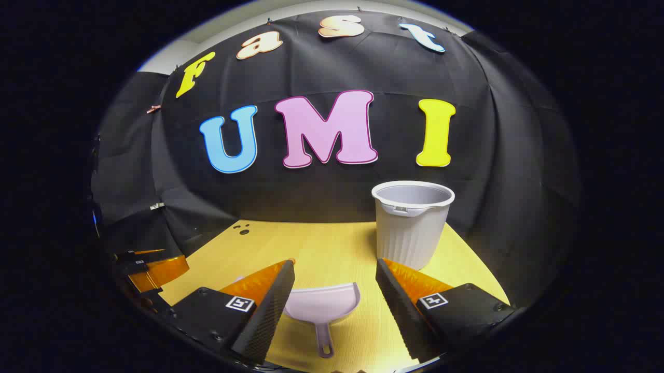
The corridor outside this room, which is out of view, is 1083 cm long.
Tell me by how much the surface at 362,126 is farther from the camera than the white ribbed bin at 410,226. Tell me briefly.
By about 0.242 metres.
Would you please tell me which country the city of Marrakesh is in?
Morocco
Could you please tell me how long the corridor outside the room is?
The corridor outside the room is 1083 cm long.
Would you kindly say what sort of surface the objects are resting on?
They are resting on a light yellowish, wood-like tabletop.
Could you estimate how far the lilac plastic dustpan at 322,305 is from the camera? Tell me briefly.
Roughly 0.314 metres from the viewpoint.
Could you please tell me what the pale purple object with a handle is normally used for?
It is a dustpan, normally used for collecting swept-up dust and debris.
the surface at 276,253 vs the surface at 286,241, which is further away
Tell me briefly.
The surface at 286,241 is the more distant one.
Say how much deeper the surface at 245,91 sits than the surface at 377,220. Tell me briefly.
The surface at 245,91 is farther by 0.101 metres.
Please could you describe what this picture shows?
A fisheye view shows two orange and black gripper fingers near a lilac dustpan and a pale bin, with colourful letters spelling "Fast UMI" on a black curtain behind.
